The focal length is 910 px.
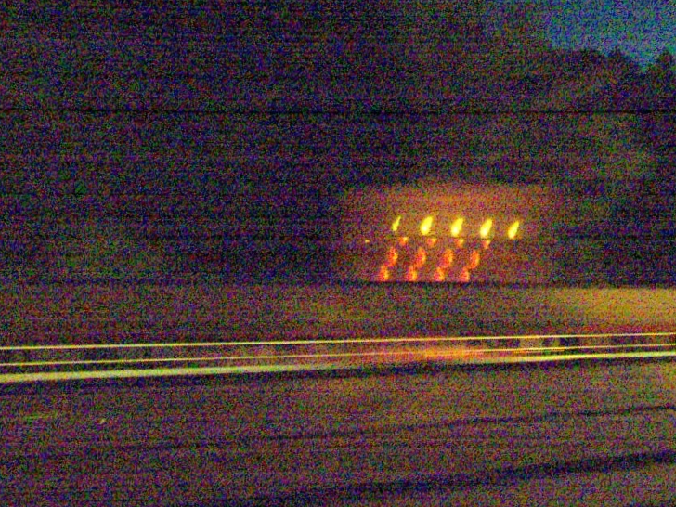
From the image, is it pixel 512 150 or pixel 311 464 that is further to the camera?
pixel 512 150

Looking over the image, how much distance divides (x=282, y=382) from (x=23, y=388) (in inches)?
30.6

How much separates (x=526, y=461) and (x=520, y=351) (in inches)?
16.1

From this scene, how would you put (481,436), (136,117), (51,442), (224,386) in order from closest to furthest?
1. (51,442)
2. (224,386)
3. (481,436)
4. (136,117)

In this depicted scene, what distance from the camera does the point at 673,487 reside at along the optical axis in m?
3.70

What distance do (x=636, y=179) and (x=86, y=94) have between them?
28.8 meters

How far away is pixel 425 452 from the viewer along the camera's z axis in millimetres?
3223

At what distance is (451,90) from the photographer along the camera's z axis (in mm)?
41862

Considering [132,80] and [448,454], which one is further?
[132,80]

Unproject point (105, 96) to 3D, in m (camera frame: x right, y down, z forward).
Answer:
(-12.16, -7.96, 49.62)

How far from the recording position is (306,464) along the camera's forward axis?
305cm

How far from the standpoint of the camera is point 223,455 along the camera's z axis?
2.90 metres

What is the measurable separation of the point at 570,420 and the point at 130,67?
4872cm

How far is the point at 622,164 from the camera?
4052cm

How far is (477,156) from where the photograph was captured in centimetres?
4080

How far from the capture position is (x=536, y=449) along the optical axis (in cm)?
343

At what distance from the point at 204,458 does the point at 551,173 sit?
42.2m

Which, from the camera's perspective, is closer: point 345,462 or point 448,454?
point 345,462

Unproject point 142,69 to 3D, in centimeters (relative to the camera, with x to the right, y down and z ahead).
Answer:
(-1021, -936, 4957)

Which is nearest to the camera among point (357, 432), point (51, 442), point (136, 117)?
point (51, 442)

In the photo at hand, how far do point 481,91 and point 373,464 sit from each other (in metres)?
41.0

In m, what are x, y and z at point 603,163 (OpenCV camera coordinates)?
(11.56, -3.73, 39.03)

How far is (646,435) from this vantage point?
371cm
